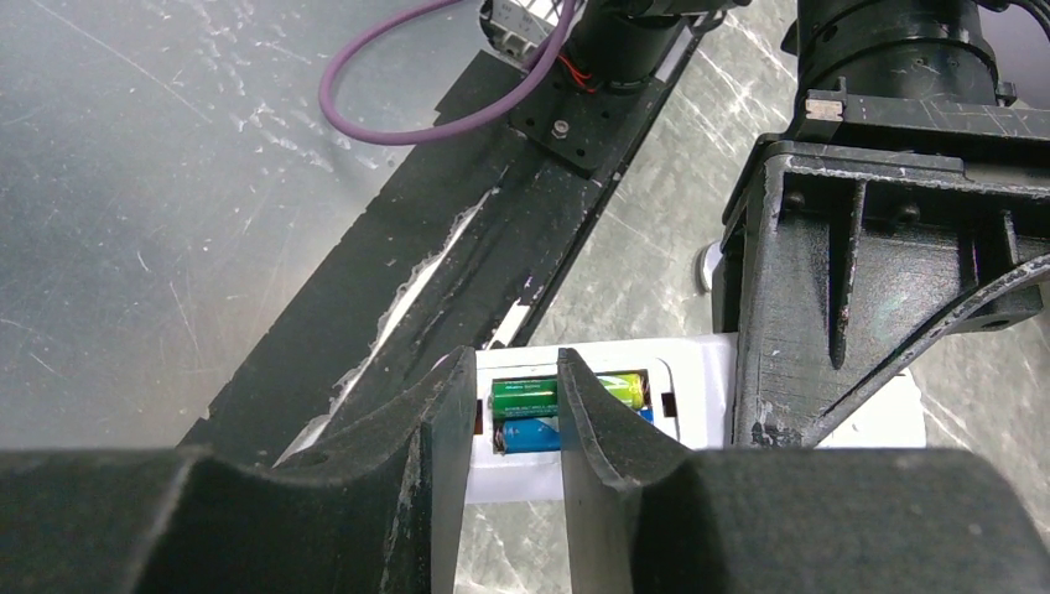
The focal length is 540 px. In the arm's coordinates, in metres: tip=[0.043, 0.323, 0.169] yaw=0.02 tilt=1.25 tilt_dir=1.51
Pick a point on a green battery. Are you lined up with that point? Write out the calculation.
Green battery: at (523, 396)
Going straight down, the gripper lands at: (506, 372)
Error right in the picture ≈ 0.005 m
Error up in the picture ≈ -0.008 m
Picture right, in the arm's axes = (cos(yaw), sin(yaw)) = (cos(0.02), sin(0.02)) = (1.000, 0.020)
Picture up, in the arm's axes = (-sin(yaw), cos(yaw)) = (-0.020, 1.000)
Move = error right × picture right + error up × picture up = 0.005 × (1.000, 0.020) + (-0.008) × (-0.020, 1.000) = (0.005, -0.008) m
Target = tip + move = (0.043, 0.323) + (0.005, -0.008) = (0.048, 0.315) m
Length of the move = √(0.005² + (-0.008)²) = 0.009 m
Lined up (within 0.02 m)? 0.009 < 0.02, so yes
